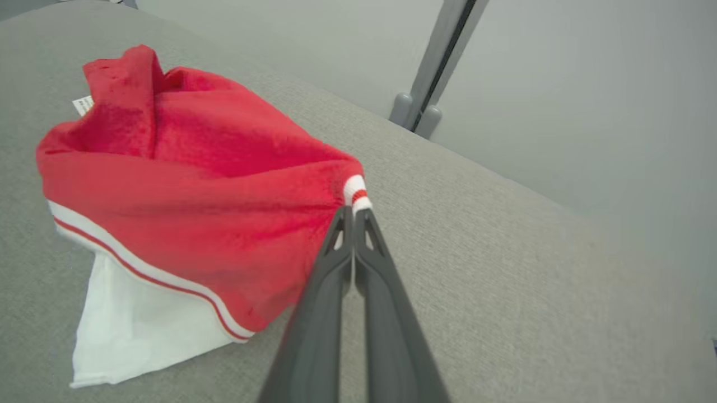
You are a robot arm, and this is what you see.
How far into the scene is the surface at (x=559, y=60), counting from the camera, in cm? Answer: 42.4 cm
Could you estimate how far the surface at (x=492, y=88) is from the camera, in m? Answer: 0.505 m
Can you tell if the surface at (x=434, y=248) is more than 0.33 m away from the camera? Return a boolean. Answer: false
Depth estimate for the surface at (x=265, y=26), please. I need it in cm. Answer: 65.3 cm
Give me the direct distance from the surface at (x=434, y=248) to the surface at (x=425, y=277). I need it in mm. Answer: 31 mm
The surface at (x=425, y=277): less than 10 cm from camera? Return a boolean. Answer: false
